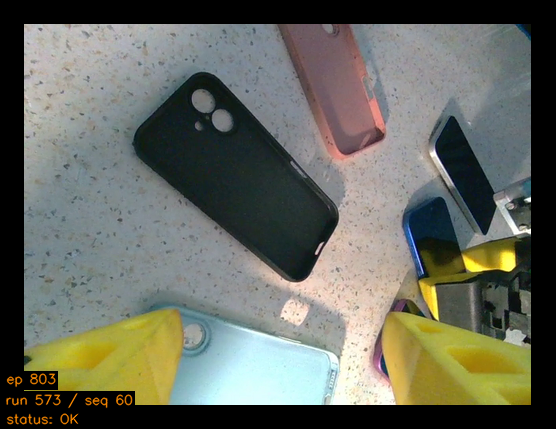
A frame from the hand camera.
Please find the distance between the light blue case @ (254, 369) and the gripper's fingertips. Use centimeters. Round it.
I estimate 13 cm.
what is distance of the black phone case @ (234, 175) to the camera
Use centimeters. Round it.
It's 21 cm away.
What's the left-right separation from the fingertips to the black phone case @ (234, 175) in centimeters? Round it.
3 cm to the left.
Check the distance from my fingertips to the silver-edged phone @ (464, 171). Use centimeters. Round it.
About 36 cm from the silver-edged phone @ (464, 171).
